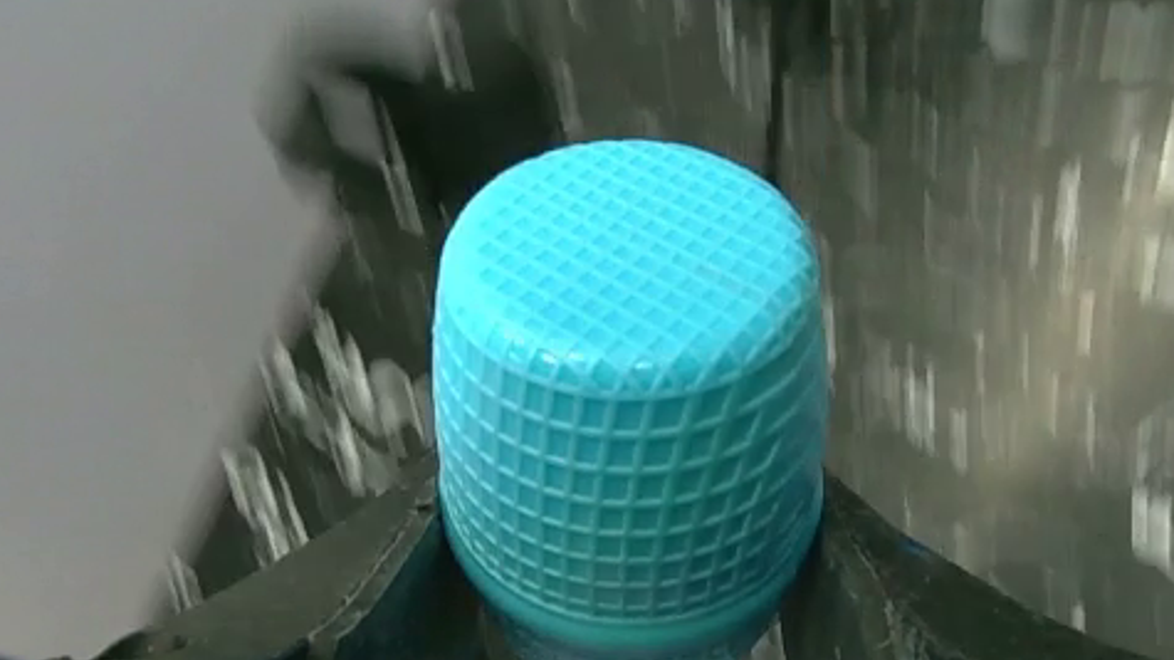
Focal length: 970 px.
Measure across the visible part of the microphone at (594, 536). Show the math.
Actual size ≈ 4.0 cm
Opposite edges: (448, 536), (811, 536)
Size in pixels = 811 - 448 = 363 px
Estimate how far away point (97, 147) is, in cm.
51.7
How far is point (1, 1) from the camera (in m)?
0.450
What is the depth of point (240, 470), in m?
0.658
